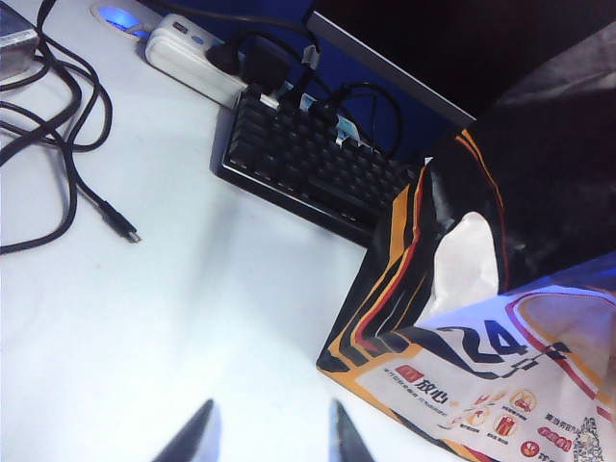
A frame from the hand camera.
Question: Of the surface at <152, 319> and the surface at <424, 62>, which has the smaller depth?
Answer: In the comparison between the surface at <152, 319> and the surface at <424, 62>, the closer to the camera is the surface at <152, 319>.

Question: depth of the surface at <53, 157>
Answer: From where the picture was taken, the surface at <53, 157> is about 29.4 cm away.

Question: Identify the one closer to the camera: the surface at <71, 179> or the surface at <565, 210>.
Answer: Weighing the surface at <71, 179> against the surface at <565, 210> for camera distance, the nearer is the surface at <565, 210>.

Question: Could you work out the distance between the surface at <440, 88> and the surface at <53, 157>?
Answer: Between the surface at <440, 88> and the surface at <53, 157>, the distance is 35.6 cm.

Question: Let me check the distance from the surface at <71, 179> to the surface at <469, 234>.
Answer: A straight line from the surface at <71, 179> to the surface at <469, 234> would be 24.5 cm long.

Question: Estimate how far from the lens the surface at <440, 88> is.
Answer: From the viewpoint of this photo, the surface at <440, 88> is 45.2 cm away.

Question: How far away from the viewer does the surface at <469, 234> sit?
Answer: The camera is separated from the surface at <469, 234> by 22.7 cm.

